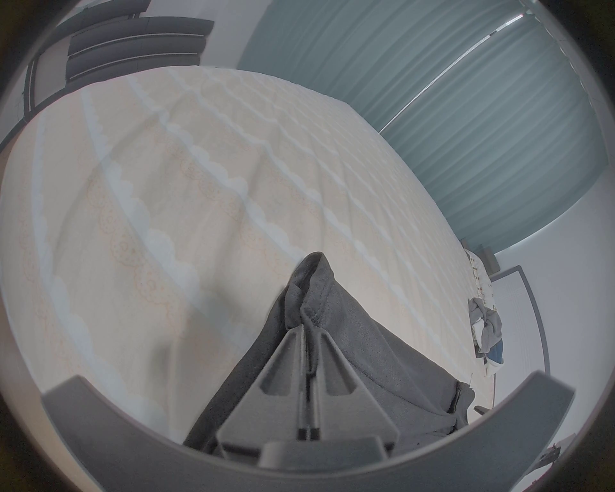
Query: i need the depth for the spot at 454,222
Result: The depth is 123.8cm.
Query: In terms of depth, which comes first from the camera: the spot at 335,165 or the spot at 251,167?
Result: Closer: the spot at 251,167
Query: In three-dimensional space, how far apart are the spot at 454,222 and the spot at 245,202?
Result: Around 183.8cm, point to point.
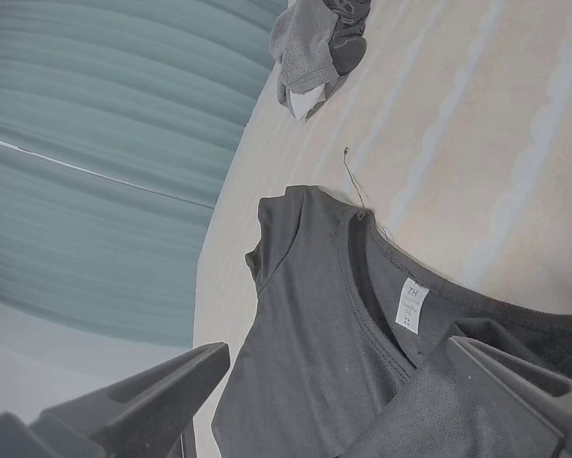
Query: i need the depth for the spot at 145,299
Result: The depth is 200.1cm.
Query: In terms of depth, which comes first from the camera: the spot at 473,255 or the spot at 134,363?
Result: Closer: the spot at 473,255
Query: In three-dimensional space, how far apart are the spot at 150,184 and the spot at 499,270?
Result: Around 178.9cm, point to point.
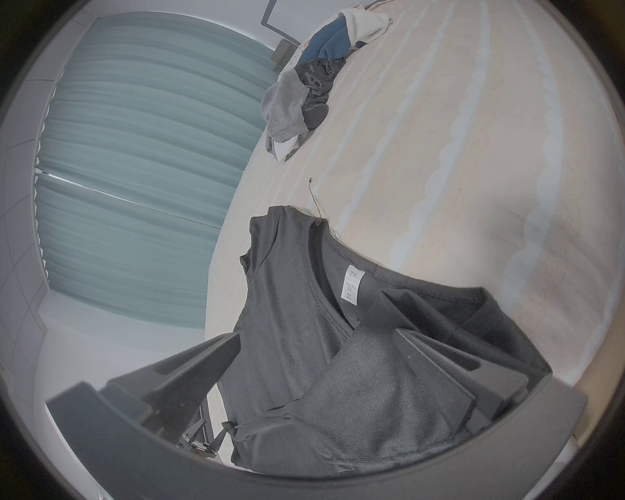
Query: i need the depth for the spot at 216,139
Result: The depth is 112.2cm.
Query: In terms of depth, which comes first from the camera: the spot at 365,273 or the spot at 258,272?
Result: Closer: the spot at 365,273
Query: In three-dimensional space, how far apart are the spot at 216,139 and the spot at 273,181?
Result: Around 122.5cm, point to point.
